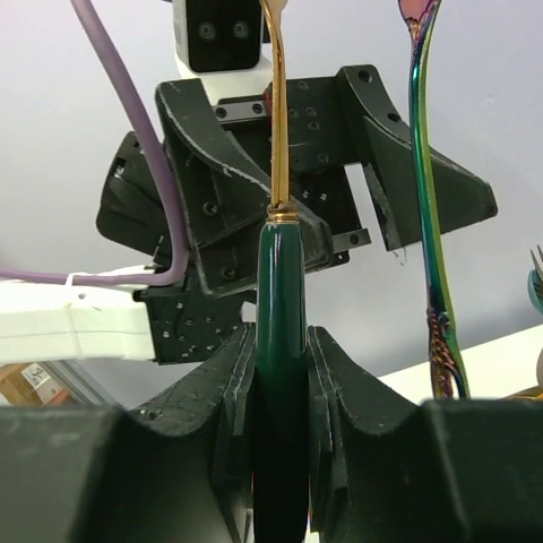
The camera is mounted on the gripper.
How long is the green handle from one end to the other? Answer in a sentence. Tip to tip, the green handle measures about 0.048 m.
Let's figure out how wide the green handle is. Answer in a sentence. To grasp the green handle, the gripper must open about 0.011 m.
